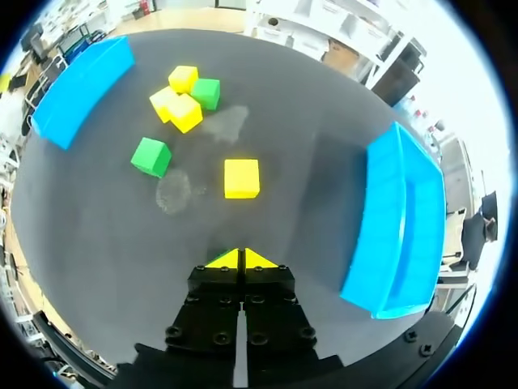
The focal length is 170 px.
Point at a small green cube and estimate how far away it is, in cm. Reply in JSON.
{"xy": [204, 92], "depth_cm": 17.1}
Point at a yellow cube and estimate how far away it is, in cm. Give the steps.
Pixel: (241, 172)
Endpoints: (224, 178), (258, 178)
Span in pixels = 258 - 224 = 34 px
Real span ~ 2.9 cm
Distance from the camera = focal length * real span / span in pixels = 170 * 2.9 / 34 = 14.5 cm
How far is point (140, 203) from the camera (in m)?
0.16
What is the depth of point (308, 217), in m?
0.17
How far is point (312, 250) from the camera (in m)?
0.17
